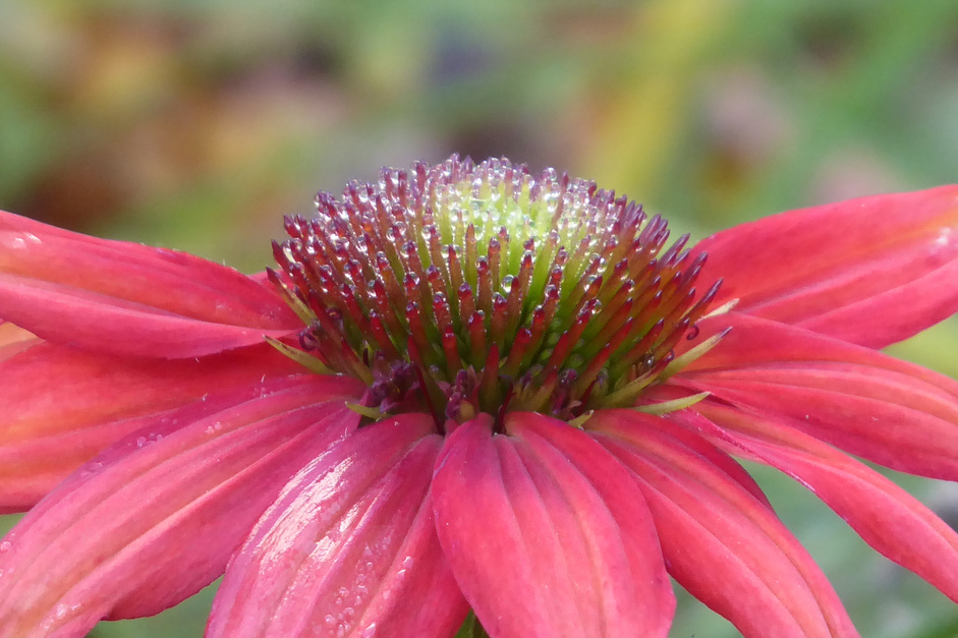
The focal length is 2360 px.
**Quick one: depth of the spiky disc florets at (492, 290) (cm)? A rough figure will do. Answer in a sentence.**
The camera is 18 centimetres from the spiky disc florets at (492, 290).

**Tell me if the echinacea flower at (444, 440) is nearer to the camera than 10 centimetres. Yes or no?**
No.

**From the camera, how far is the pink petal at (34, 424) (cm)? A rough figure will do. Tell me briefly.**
16 centimetres, roughly.

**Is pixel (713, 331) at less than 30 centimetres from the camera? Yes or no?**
Yes.

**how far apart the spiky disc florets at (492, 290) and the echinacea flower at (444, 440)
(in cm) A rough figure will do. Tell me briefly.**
Around 2 centimetres.

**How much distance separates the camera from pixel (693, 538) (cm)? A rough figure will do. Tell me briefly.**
Close to 15 centimetres.

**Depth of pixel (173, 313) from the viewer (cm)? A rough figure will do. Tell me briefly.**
17 centimetres from the camera.

